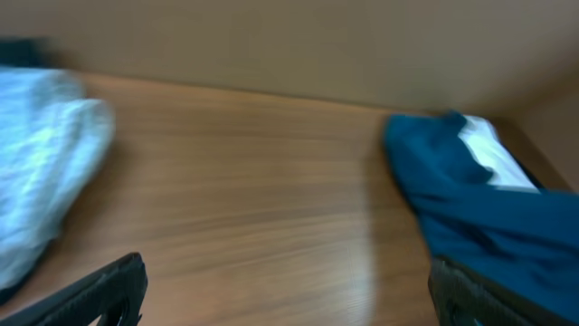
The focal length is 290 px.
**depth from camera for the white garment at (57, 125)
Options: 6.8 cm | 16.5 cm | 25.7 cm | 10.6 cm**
25.7 cm

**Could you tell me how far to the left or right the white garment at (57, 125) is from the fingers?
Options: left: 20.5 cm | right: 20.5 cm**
left: 20.5 cm

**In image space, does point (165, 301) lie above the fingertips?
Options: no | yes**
no

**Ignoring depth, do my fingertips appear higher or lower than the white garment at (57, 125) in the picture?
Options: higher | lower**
lower

